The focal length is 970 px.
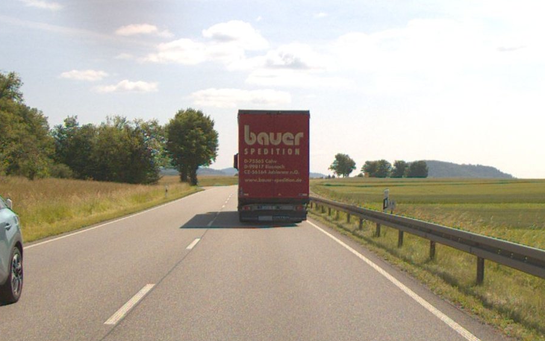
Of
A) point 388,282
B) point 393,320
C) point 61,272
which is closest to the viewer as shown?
point 393,320

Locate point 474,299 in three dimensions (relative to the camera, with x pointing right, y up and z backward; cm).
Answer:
(263, -160, -1255)

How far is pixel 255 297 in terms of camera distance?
13.2 m

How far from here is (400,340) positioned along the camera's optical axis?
9.51 metres

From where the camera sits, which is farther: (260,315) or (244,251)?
(244,251)

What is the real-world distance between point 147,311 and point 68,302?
4.92 feet

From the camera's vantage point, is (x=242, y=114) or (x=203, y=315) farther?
(x=242, y=114)

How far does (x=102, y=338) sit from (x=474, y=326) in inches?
157

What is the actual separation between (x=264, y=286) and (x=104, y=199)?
146 ft

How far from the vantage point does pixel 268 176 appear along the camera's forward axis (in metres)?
33.9

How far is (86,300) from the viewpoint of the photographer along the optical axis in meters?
12.6

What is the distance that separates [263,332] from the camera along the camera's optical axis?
9.99m

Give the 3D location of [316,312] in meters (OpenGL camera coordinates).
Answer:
(0.52, -1.61, -11.57)

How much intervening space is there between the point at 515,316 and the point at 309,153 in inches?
909

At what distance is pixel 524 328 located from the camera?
1016 cm

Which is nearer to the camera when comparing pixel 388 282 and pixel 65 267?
pixel 388 282

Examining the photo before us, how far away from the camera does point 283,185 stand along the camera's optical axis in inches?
1335

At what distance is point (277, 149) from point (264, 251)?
40.8 feet

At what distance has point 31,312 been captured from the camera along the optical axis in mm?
11562

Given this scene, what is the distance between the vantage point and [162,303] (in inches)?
485

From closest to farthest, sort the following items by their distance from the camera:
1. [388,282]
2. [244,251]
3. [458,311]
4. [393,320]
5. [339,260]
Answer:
[393,320]
[458,311]
[388,282]
[339,260]
[244,251]

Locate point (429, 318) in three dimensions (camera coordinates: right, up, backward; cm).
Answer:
(180, -161, -1109)

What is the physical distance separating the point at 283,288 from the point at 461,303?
2820mm
